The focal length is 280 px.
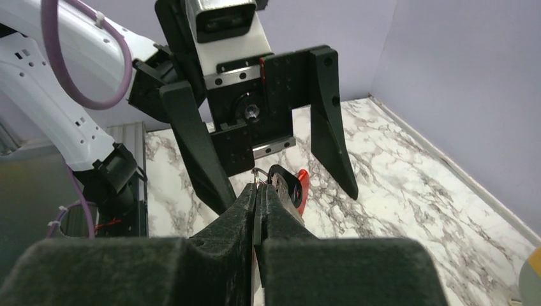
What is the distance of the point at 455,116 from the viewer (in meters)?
0.679

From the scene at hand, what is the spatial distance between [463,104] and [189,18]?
68.4cm

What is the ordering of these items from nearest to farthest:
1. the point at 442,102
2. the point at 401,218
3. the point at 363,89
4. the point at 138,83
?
the point at 138,83 < the point at 401,218 < the point at 442,102 < the point at 363,89

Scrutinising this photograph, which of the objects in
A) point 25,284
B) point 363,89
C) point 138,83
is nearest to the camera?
point 25,284

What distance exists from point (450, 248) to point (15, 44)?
0.750 meters

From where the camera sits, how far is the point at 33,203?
542 millimetres

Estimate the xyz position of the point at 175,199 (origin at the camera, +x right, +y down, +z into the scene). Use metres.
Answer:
(-0.203, 0.092, 0.574)

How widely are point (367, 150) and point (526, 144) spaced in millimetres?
314

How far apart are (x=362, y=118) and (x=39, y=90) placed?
74.5 cm

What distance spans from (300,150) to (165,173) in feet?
1.077

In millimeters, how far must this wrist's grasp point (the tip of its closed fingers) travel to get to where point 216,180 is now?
56

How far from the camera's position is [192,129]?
19.6 cm

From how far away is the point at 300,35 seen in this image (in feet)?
2.457

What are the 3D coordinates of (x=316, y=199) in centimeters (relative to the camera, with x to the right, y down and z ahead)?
(9.5, 9.6, 59.3)

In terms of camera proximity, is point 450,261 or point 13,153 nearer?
point 450,261

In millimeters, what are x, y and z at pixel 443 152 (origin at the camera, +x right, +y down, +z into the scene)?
(455, -6, 730)

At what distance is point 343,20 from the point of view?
0.764 meters

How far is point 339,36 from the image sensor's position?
31.15 inches

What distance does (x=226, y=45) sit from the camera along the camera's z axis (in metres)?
0.213

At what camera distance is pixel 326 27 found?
2.495 feet

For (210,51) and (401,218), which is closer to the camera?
(210,51)

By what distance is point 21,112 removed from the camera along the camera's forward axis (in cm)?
63.2

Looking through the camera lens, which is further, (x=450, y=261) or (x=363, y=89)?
(x=363, y=89)

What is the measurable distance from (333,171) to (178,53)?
180 mm

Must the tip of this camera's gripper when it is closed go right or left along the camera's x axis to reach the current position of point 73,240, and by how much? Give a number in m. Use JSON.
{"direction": "left", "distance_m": 0.018}

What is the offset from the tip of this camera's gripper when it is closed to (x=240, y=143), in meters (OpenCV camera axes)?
(-0.021, -0.028, 0.094)

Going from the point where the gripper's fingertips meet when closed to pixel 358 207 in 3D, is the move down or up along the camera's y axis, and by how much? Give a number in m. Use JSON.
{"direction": "down", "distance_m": 0.093}
